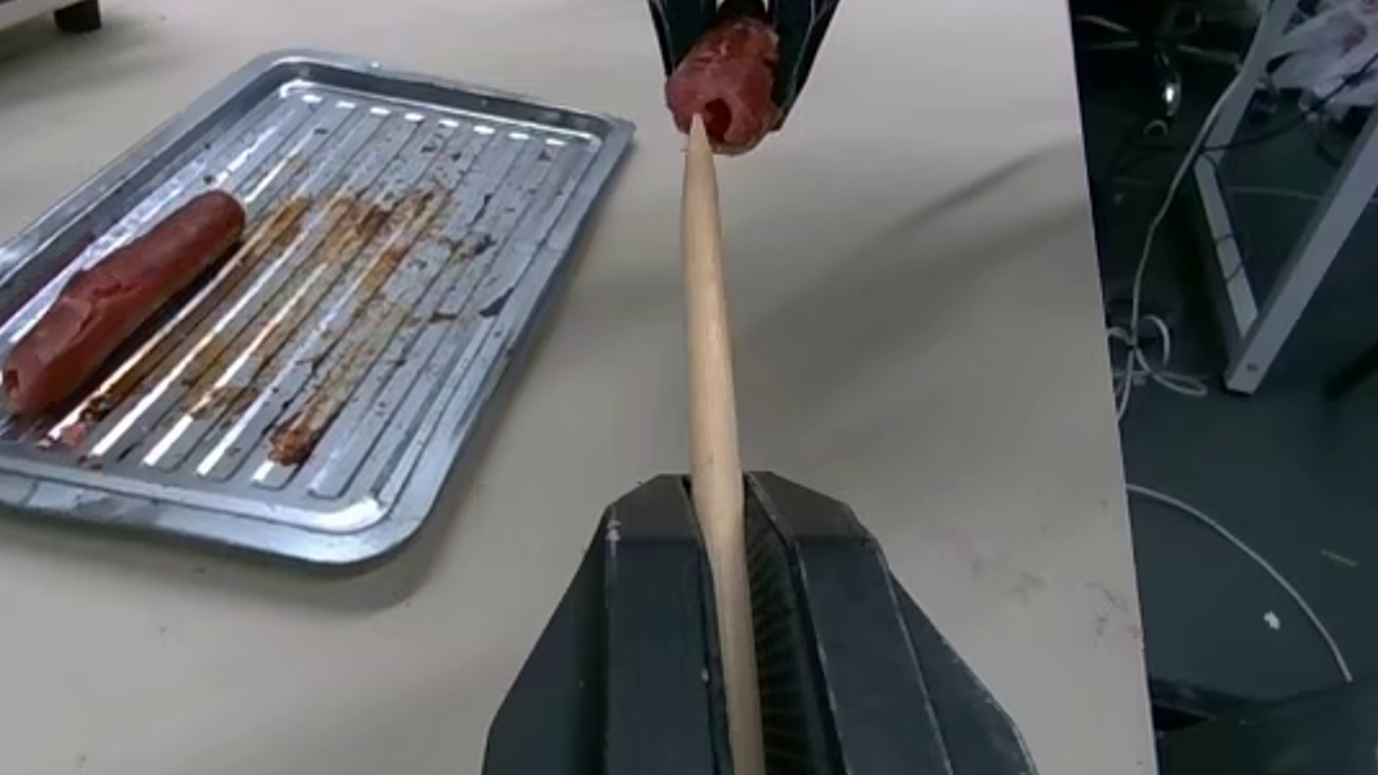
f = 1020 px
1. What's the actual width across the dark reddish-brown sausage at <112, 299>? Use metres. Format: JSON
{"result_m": 0.02}
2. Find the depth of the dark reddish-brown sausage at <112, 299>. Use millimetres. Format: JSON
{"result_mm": 245}
